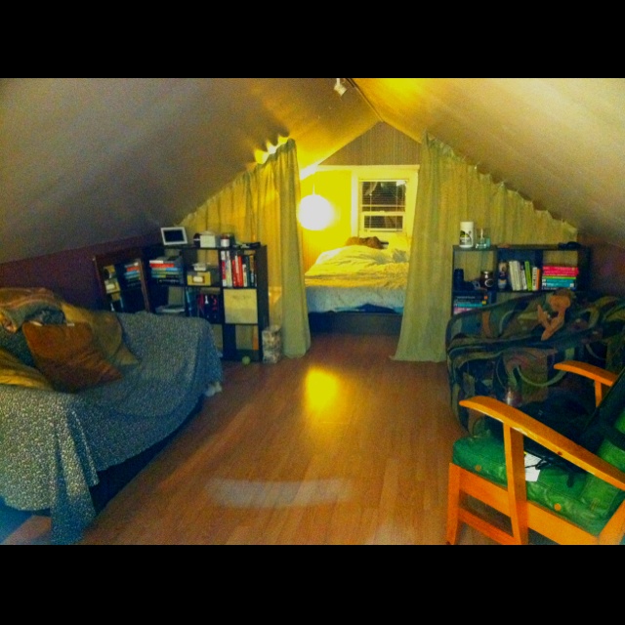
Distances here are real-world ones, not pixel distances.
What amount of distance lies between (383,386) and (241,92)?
2362mm

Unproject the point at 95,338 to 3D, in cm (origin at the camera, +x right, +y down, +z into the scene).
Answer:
(-133, 16, 321)

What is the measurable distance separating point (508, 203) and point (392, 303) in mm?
1468

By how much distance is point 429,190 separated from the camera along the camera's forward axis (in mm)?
4523

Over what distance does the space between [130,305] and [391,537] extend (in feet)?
9.94

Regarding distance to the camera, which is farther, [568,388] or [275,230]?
[275,230]

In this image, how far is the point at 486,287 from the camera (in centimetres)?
442

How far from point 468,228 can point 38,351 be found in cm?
334

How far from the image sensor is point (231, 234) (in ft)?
15.8

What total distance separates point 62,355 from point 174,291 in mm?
2199

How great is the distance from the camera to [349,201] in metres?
7.27

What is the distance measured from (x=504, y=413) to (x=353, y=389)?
2.20 m

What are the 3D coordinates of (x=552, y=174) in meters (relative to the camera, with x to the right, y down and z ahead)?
(1.41, -0.81, 3.08)

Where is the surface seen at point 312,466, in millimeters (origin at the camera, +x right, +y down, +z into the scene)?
(3, 868, 2961)

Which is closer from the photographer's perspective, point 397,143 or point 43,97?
point 43,97

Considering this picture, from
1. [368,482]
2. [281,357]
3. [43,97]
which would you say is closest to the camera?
[43,97]

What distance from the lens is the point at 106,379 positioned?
3057mm

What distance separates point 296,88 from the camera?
3533 millimetres

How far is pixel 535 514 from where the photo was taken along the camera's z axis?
1982 mm

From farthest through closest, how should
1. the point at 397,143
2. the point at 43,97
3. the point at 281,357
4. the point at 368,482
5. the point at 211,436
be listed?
the point at 397,143, the point at 281,357, the point at 211,436, the point at 368,482, the point at 43,97

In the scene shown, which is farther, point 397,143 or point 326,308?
point 397,143

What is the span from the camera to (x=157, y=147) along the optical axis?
127 inches

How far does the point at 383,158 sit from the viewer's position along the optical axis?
6934 mm
